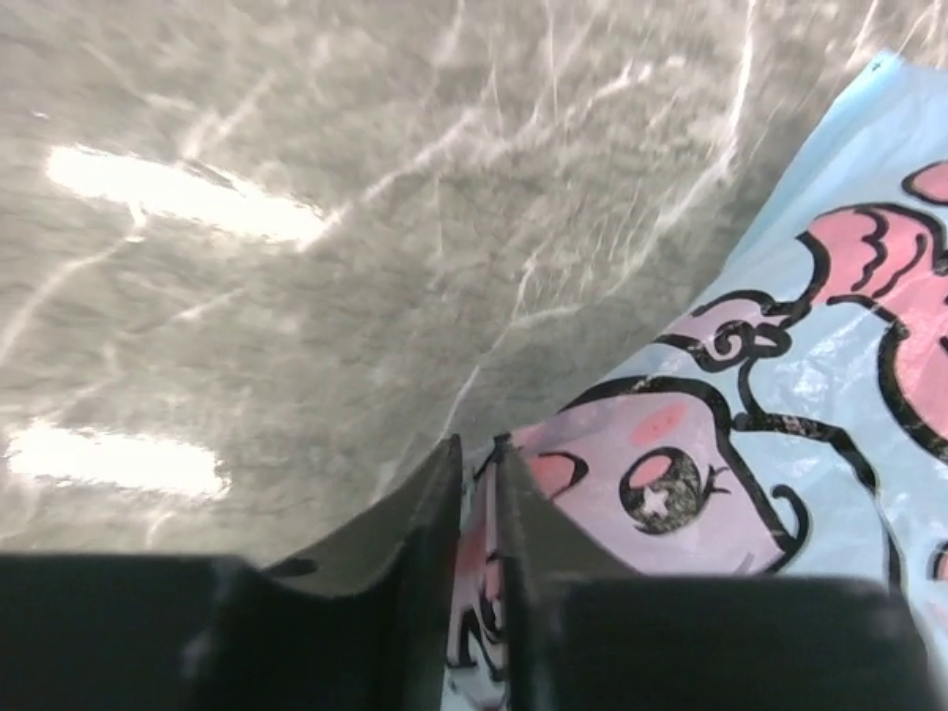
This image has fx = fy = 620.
> am i left of the plastic bag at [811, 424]
Answer yes or no.
Yes.
> How far does the arm still need to advance before the fingertips are even with the plastic bag?
0.5 inches.
